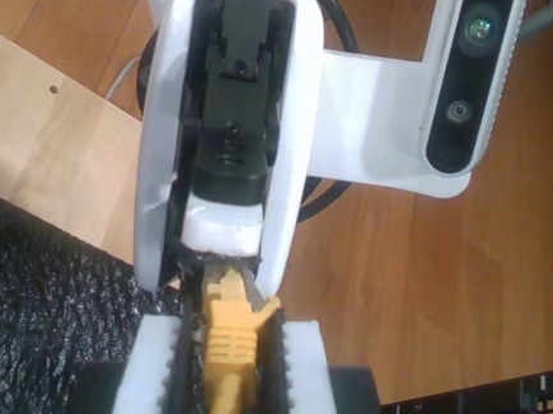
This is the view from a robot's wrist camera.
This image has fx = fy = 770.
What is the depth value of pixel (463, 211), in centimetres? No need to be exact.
About 249 cm
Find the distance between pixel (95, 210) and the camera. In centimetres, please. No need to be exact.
About 69 cm
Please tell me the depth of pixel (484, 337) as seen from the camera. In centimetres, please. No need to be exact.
About 236 cm
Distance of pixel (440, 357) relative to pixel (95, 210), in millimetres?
About 1676 mm
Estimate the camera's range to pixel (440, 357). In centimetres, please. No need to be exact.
About 219 cm
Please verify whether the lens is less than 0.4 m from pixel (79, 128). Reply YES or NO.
NO
